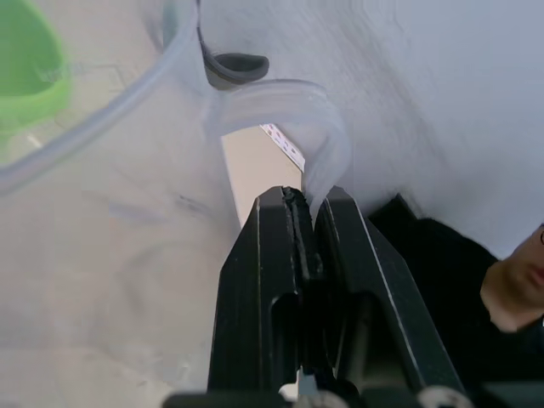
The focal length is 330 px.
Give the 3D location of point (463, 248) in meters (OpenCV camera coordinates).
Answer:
(0.485, 0.121, 0.836)

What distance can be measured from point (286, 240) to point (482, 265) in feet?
3.025

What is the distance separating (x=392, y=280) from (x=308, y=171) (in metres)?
0.028

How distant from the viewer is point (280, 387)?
0.061 metres

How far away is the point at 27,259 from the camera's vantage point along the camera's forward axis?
0.727 feet

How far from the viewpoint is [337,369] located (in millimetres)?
64

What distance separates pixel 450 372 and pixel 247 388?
35 millimetres

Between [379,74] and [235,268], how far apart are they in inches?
30.54

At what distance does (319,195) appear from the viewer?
7.7 centimetres

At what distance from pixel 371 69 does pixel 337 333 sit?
0.768 meters

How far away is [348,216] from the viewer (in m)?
0.069

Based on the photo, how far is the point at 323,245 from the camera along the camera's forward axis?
0.218 ft

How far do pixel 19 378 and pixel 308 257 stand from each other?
238mm

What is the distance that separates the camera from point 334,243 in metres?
0.063

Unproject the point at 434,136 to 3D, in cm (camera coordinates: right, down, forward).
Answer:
(39.9, -15.9, 81.3)

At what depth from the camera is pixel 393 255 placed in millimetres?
64

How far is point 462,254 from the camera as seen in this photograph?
2.728 ft

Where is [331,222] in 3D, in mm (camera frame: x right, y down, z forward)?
(12, 4, 67)
